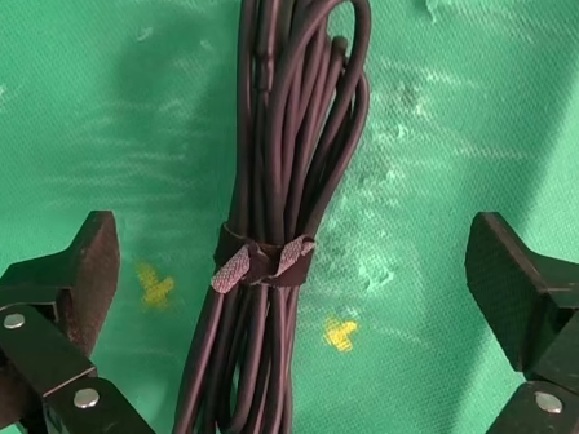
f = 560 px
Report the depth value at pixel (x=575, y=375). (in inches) 3.7
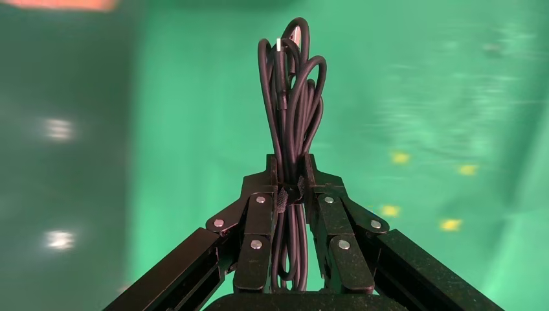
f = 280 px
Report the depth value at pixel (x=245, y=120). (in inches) 12.6
